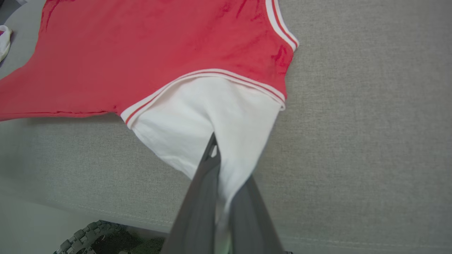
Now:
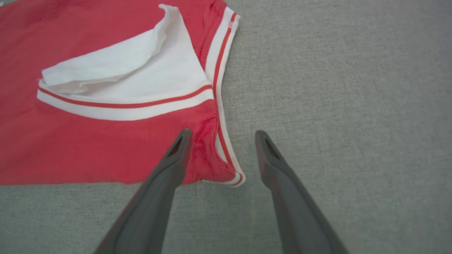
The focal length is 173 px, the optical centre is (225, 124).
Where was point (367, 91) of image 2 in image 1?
[400, 77]
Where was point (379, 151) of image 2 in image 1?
[404, 124]
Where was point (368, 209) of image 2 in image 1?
[388, 166]
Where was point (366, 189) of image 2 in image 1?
[389, 152]
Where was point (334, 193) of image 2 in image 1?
[363, 152]
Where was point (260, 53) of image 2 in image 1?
[314, 42]
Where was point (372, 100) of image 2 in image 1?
[403, 85]
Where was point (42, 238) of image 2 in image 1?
[141, 165]
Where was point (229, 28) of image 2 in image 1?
moved
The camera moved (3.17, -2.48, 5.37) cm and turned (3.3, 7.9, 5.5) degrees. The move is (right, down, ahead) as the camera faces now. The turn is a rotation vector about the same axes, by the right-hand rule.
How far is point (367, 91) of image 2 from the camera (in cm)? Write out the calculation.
Same point in image 1: (400, 77)
Lens distortion: too large to triangulate
Estimated depth ≈ 13.2 cm
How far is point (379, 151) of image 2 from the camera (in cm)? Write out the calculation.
Same point in image 1: (404, 124)
Lens distortion: too large to triangulate
Estimated depth ≈ 12.2 cm
